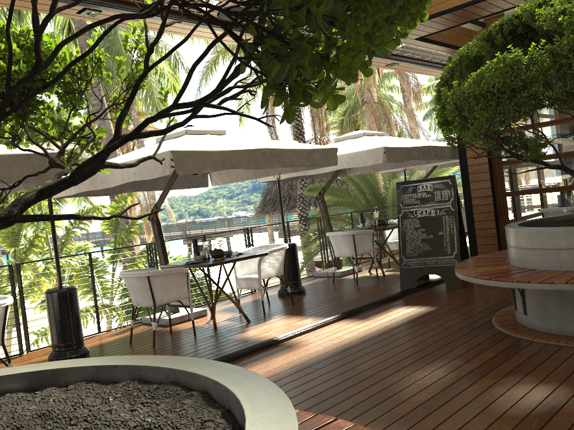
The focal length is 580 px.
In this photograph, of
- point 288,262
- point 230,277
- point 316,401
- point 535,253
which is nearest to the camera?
point 316,401

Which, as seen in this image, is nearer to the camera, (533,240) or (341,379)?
(341,379)

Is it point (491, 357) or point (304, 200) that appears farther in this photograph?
point (304, 200)

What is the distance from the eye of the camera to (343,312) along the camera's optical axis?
6.46 metres

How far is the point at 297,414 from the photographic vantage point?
2.08 m

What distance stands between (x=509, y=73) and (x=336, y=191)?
12102mm

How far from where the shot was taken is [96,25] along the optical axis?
4.21 ft

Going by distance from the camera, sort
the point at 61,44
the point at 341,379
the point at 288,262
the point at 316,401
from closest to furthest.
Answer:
the point at 61,44 → the point at 316,401 → the point at 341,379 → the point at 288,262

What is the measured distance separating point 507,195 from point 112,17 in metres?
7.88

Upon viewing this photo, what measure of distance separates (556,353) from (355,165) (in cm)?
417

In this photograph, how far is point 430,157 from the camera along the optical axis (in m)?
8.36

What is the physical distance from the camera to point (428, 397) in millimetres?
3548

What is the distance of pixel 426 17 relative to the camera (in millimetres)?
1113

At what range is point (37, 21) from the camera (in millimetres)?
1340

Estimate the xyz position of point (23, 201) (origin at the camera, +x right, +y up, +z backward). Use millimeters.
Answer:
(-649, 33, -1406)

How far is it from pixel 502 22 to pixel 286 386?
10.8 ft

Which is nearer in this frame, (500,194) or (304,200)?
(500,194)

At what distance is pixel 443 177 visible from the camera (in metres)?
7.39

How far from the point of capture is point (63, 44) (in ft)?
4.25

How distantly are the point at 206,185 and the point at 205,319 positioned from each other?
2155 millimetres

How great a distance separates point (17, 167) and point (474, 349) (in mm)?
3626

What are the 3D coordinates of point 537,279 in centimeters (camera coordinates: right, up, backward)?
(181, -46, -418)

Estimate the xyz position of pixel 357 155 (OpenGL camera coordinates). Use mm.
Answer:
(950, 806, -7780)
